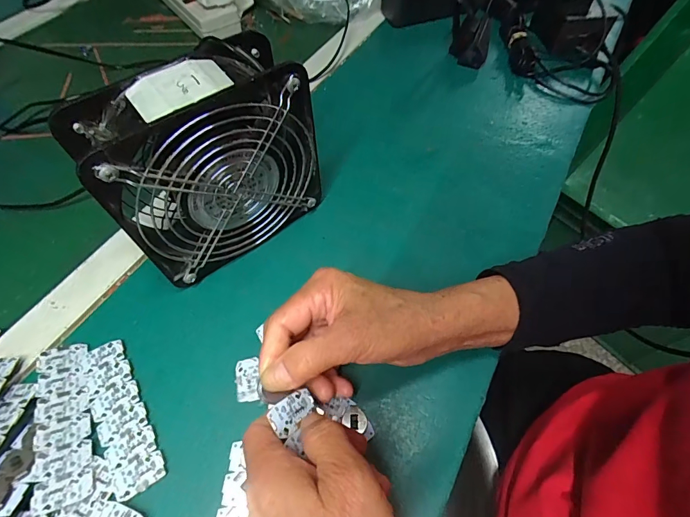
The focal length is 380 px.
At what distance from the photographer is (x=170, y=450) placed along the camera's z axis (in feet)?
0.843

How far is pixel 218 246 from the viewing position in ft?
1.005

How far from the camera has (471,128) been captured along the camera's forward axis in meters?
0.408

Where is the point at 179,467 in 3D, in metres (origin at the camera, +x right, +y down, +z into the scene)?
(-0.106, 0.135, 0.252)

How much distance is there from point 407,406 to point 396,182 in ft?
0.701

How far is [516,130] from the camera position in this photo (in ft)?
1.344

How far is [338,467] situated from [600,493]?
0.196m

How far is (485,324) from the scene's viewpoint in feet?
0.784

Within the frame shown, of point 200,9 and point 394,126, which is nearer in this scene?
point 394,126

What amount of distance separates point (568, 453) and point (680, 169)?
3.674 feet

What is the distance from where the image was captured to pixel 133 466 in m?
0.249

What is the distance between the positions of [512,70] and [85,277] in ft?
1.690

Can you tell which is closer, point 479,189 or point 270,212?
point 270,212

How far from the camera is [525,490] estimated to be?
309 millimetres

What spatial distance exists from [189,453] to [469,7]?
1.757 feet

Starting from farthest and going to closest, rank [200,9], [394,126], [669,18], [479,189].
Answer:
[669,18]
[200,9]
[394,126]
[479,189]

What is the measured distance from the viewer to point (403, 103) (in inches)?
16.97

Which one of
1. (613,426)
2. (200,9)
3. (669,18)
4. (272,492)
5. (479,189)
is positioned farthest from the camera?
(669,18)

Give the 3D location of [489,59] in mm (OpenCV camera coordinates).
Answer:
(184, -253, 465)

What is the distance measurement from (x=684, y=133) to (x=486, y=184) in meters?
1.059

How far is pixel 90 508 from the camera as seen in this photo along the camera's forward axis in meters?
0.239

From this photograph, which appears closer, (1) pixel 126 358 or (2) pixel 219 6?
(1) pixel 126 358

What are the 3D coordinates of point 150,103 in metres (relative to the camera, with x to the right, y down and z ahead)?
(-0.113, -0.090, 0.220)
